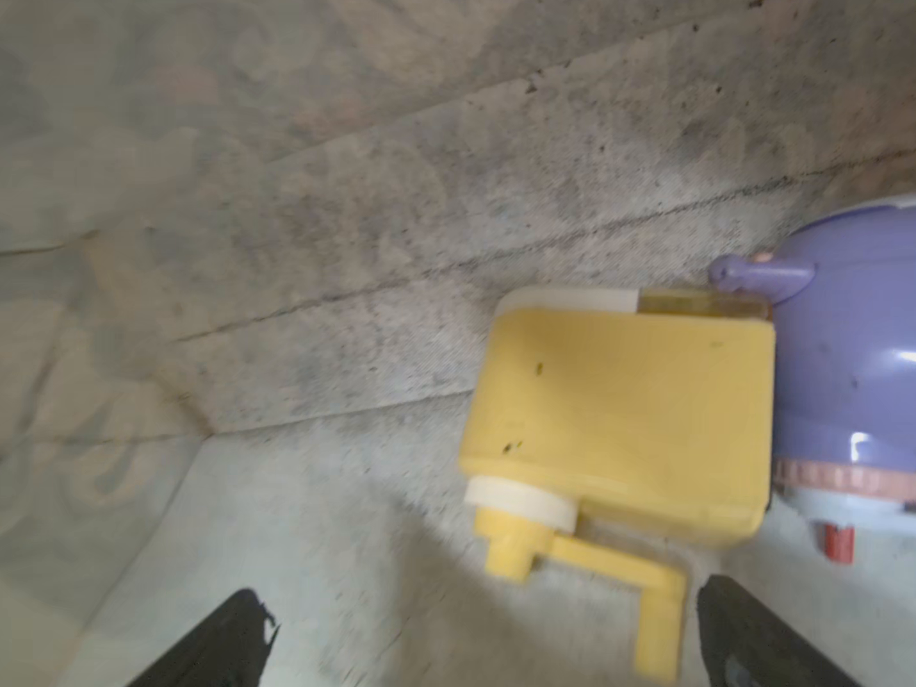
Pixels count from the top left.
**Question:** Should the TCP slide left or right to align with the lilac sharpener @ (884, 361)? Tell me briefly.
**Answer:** The lilac sharpener @ (884, 361) is positioned to the gripper's right.

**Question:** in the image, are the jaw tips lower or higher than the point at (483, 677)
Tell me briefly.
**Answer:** In the image, the jaw tips appear higher than the point at (483, 677).

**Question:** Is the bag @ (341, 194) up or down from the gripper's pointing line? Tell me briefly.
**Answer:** Move up.

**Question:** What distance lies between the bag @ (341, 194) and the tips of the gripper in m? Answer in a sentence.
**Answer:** The bag @ (341, 194) is located 0.158 metres from the end effector's fingertips.

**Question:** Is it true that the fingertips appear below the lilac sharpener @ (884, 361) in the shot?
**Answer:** Yes.

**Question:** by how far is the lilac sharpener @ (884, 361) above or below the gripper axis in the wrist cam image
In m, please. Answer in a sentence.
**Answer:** The up/down offset of the lilac sharpener @ (884, 361) from the tool axis, in the end effector's frame, is 0.036 metres up.

